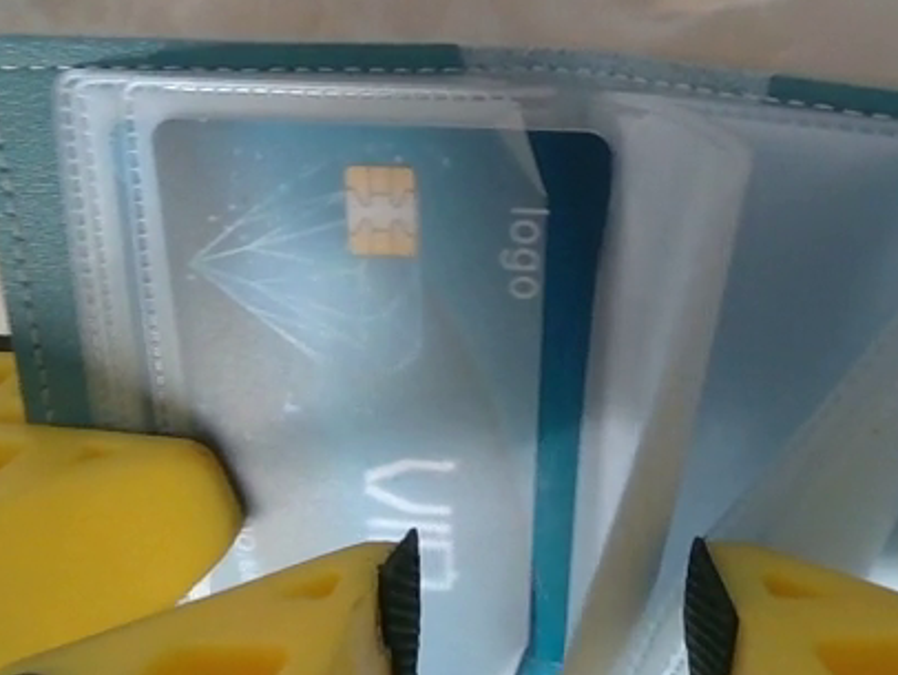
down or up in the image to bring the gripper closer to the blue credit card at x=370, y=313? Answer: Up
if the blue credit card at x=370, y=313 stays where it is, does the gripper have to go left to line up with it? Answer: Yes
